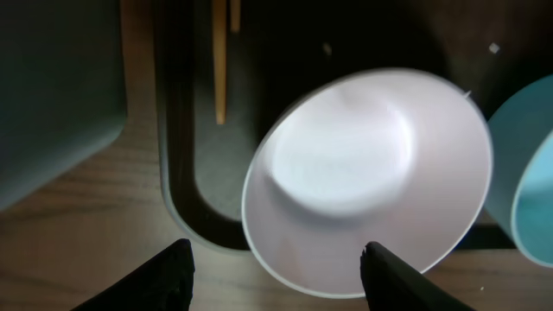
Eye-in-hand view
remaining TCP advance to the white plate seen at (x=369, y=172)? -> I'd say 0.084 m.
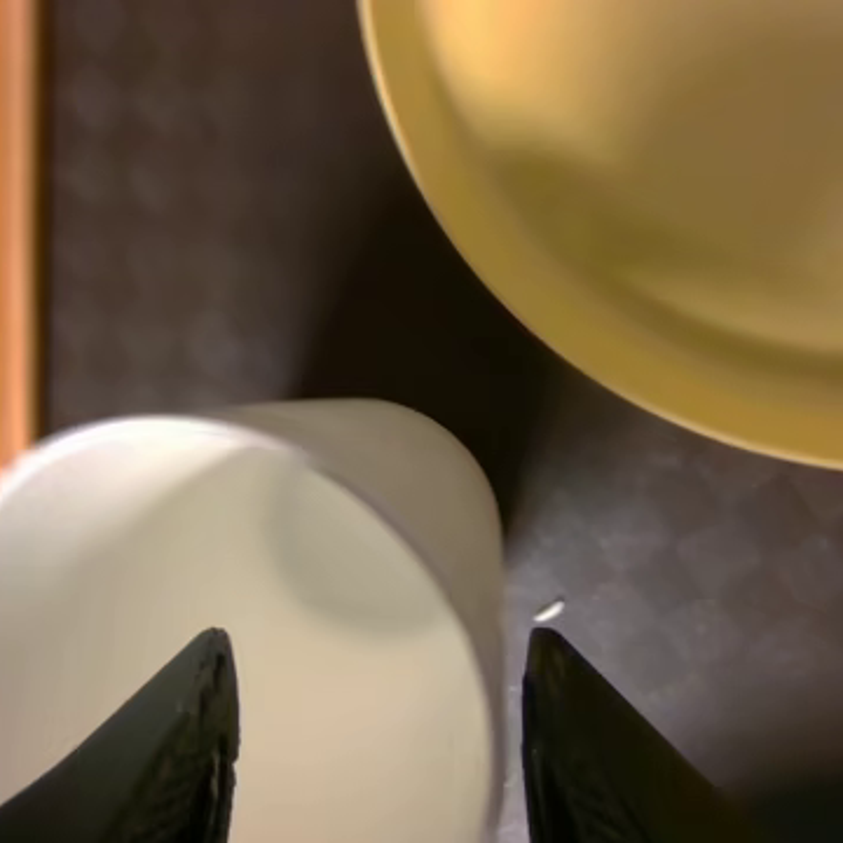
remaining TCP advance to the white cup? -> I'd say 0.073 m.
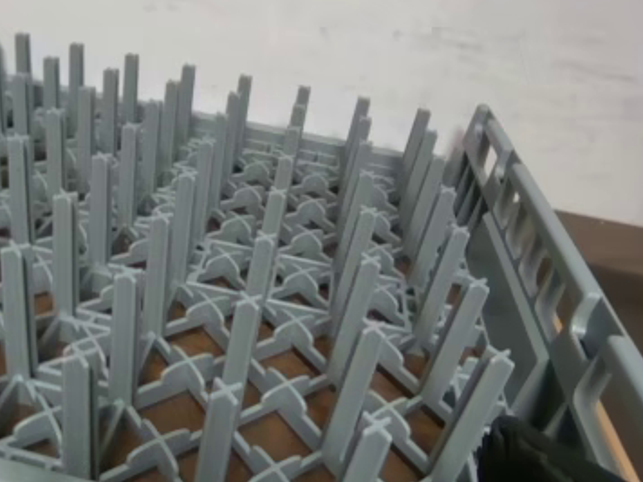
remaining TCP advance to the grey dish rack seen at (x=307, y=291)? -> I'd say 0.264 m.
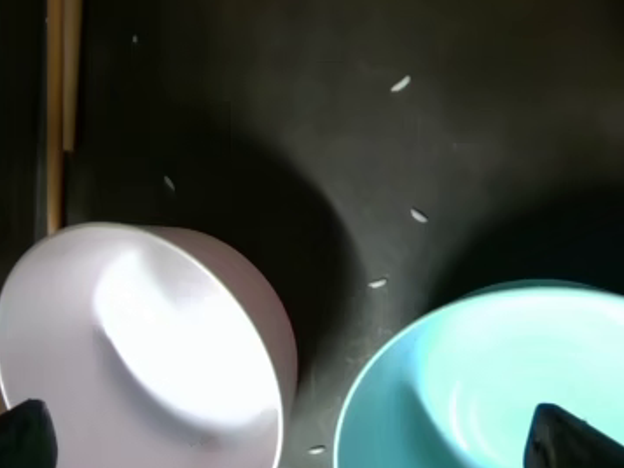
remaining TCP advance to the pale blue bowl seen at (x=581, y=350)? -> I'd say 0.080 m.
